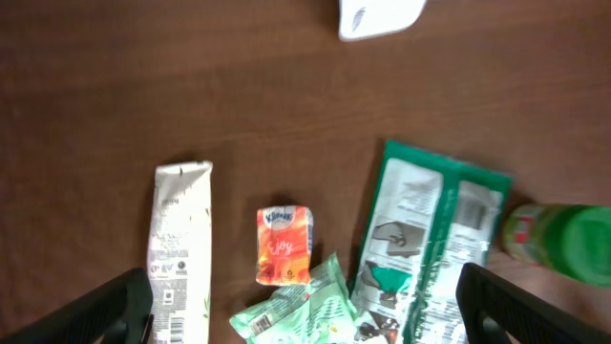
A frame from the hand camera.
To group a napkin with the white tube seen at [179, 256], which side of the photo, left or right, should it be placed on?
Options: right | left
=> left
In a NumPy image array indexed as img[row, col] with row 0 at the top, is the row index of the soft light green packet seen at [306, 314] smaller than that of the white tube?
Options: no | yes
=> no
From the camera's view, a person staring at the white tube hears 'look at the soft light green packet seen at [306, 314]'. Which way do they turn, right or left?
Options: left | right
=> right
